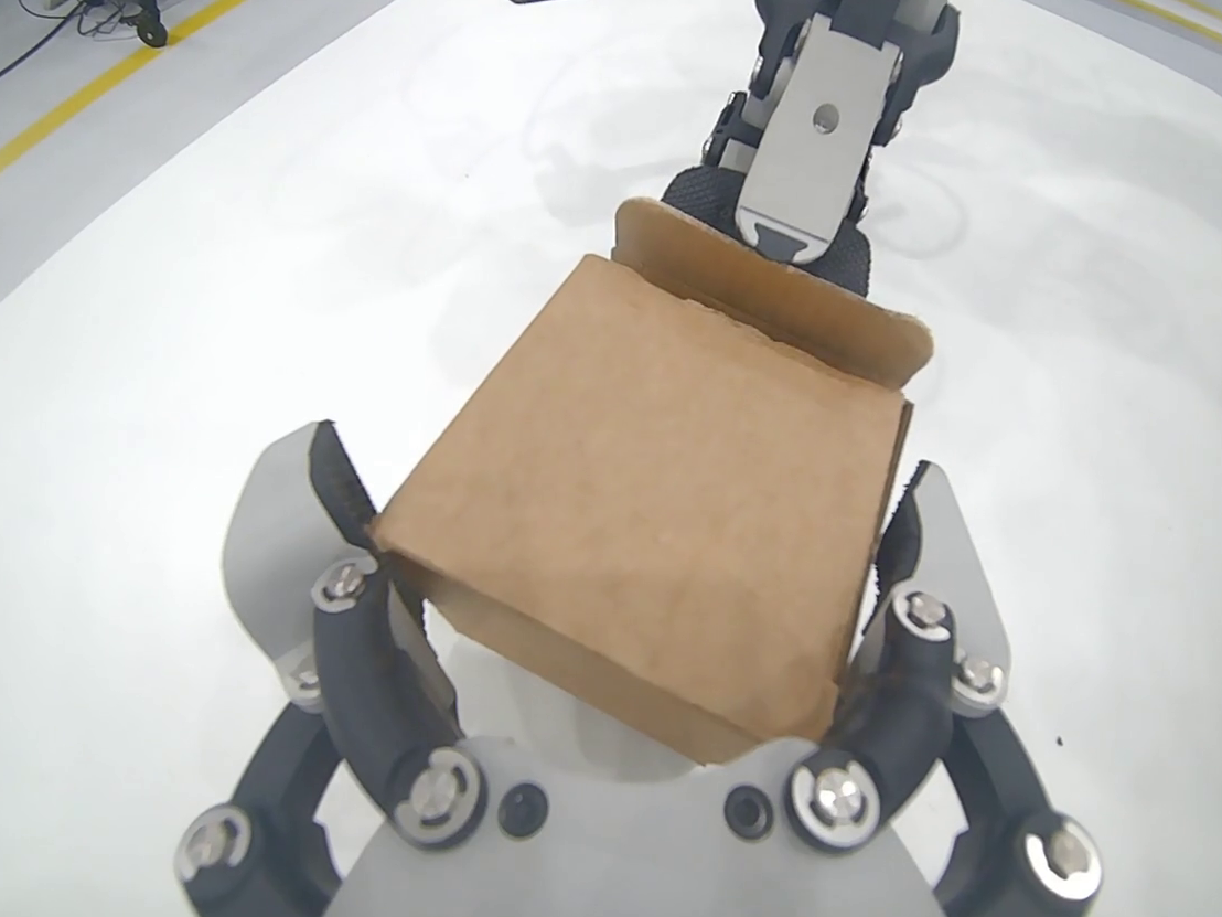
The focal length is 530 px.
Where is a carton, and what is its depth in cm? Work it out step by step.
Position in the image: (652, 513)
Endpoints: (492, 373), (866, 573)
Apparent size = sqrt((866 - 492)**2 + (573 - 373)**2) = 424 px
Real size ~ 8.3 cm
Distance = focal length * real size / apparent size = 530 * 8.3 / 424 = 10.4 cm
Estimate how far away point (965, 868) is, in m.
0.07
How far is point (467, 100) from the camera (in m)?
0.28
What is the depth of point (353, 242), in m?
0.22
